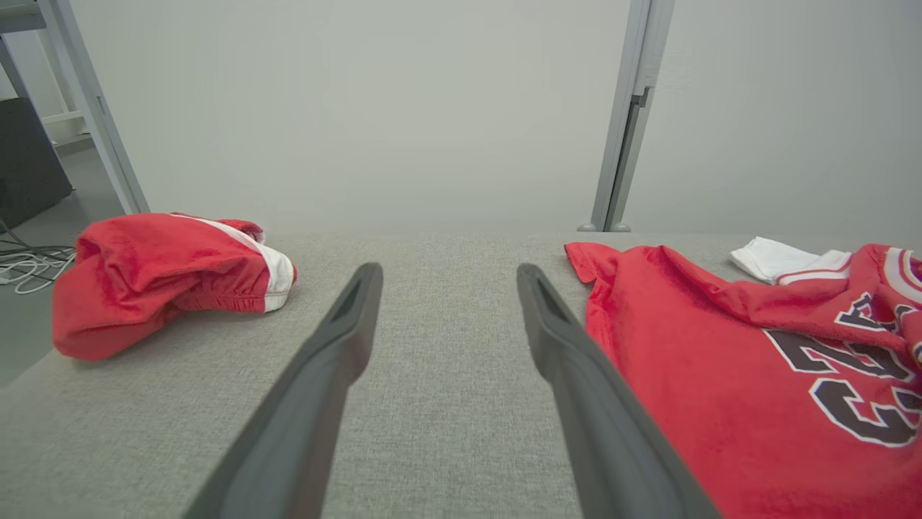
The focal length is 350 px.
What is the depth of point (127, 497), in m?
0.171
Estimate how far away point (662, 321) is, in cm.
25.2
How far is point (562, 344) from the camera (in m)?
0.075
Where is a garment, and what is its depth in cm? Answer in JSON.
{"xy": [164, 265], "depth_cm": 23.8}
